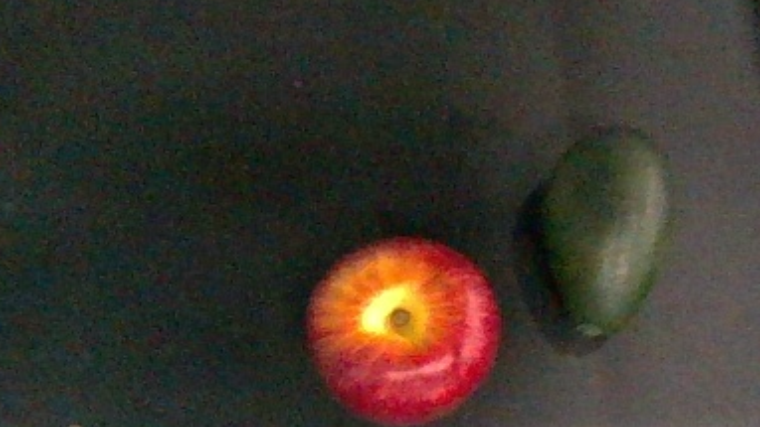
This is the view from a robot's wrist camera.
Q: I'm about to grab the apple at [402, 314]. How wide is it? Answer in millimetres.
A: From the image, the width of the apple at [402, 314] is estimated at 73 millimetres.
